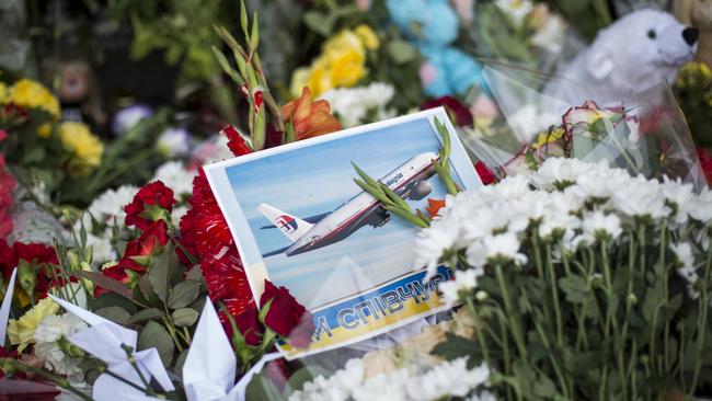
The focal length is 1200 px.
<question>How far away does the white teddy bear sit from the point where this was shot? Reply in plain English.</question>
<answer>199 centimeters from the camera.</answer>
